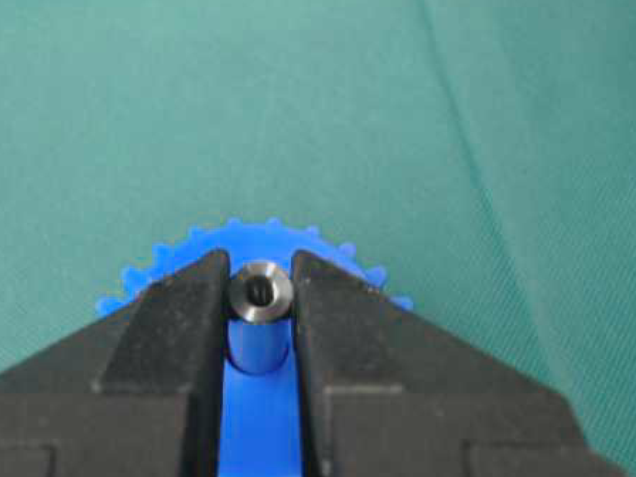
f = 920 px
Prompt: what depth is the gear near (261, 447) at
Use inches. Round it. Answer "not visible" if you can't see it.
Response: 7in.

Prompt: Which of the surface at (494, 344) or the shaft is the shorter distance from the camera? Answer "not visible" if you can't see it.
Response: The shaft.

